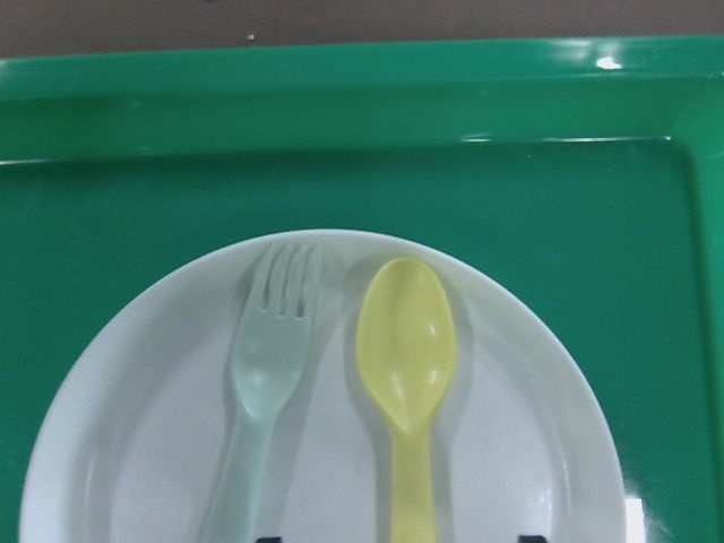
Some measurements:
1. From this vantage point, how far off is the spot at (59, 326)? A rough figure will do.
188 mm
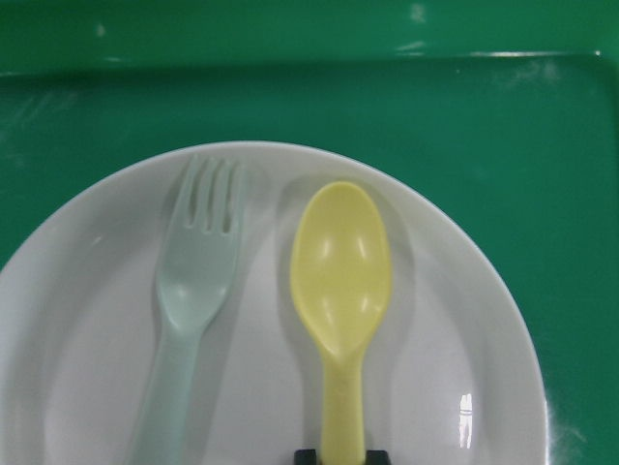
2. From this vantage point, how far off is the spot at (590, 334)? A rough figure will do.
164 mm
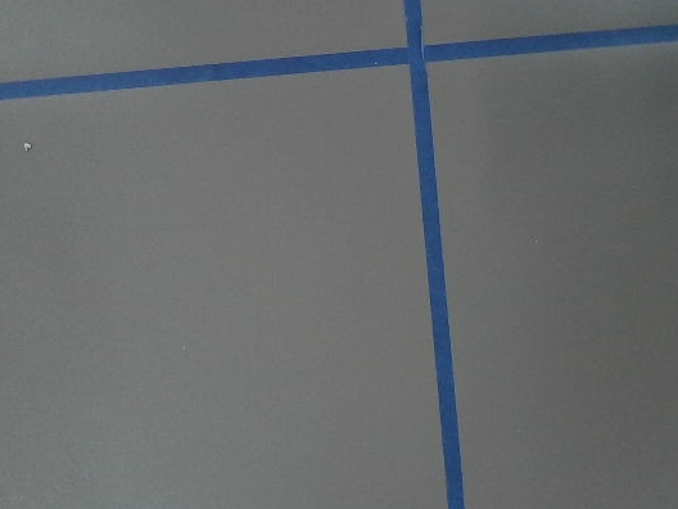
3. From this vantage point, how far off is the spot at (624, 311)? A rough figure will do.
357 mm
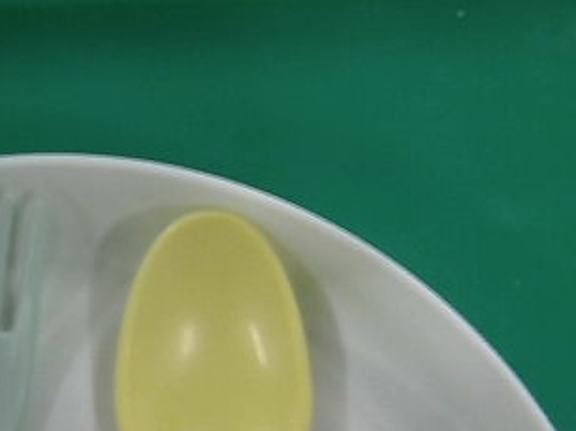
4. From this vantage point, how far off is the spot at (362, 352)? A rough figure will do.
154 mm
